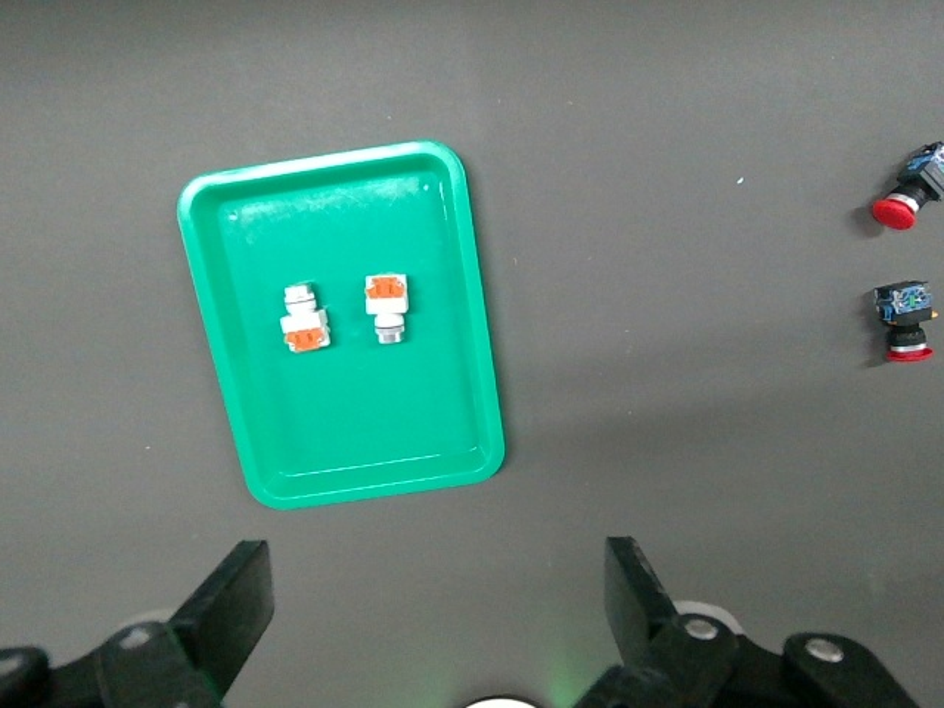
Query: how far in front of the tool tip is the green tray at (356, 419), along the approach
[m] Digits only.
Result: 0.423
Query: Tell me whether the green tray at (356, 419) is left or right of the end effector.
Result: left
